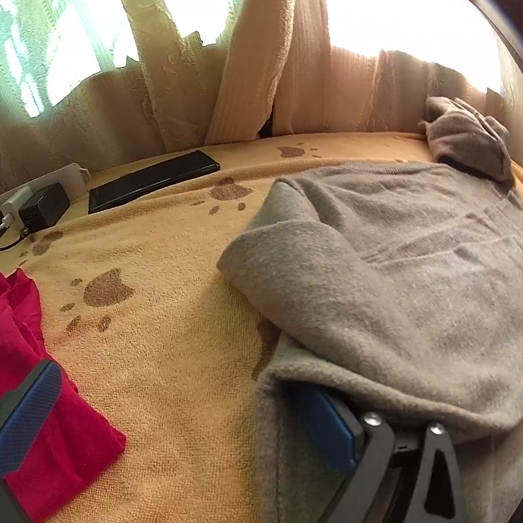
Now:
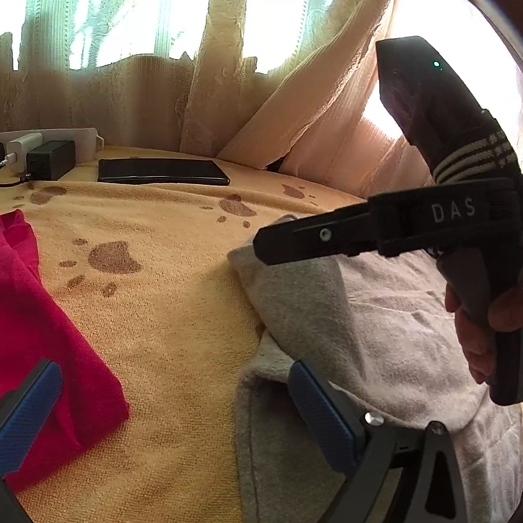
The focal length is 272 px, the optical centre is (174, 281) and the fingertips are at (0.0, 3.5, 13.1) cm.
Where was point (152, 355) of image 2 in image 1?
[146, 382]
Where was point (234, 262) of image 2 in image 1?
[228, 256]
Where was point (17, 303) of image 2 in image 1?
[12, 362]
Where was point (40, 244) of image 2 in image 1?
[43, 294]
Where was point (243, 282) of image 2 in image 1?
[236, 278]
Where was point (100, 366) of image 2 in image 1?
[85, 405]
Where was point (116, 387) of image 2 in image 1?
[103, 423]
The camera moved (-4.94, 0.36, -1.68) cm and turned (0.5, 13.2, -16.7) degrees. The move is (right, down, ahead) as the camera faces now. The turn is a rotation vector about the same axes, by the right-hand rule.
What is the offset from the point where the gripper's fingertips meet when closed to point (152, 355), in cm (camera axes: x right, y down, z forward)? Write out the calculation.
Match in image 1: (146, 382)
Lens distortion: small
Corrected for the turn = (146, 382) rotated by (-0.5, -13.2, 16.7) degrees = (50, 369)
Parallax in x = 50 - 152 = -102 px
Pixels from centre = 50 - 174 = -124 px
Depth = (focal length * move right - pixels from centre * move ahead) / parallax = (272 * (-4.94) - (-124) * (-1.68)) / (-102) = (-1343.68 - 208.32) / (-102) = -1552 / (-102) = 15.2 cm
Right of the camera = (x - centre x) * depth / focal length = (152 - 174) * 15.2 / 272 = -1.2 cm
Down from the camera = (y - centre y) * depth / focal length = (355 - 281) * 15.2 / 272 = 4.1 cm
From the fingertips = (right, down, depth) - fingertips = (-1.2, 4.1, 15.2) - (0.0, 3.5, 13.1) = (-1.2, 0.6, 2.1) cm
Between the fingers? no
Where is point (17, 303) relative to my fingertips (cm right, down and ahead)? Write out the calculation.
Match in image 1: (12, 362)
Lens distortion: too large to triangulate
Estimated depth: about 12.1 cm
Right of the camera: about -7.9 cm
Down from the camera: about 1.1 cm
From the fingertips = (right, down, depth) - fingertips = (-7.9, 1.1, 12.1) - (0.0, 3.5, 13.1) = (-7.9, -2.4, -1.0) cm
Between the fingers? no
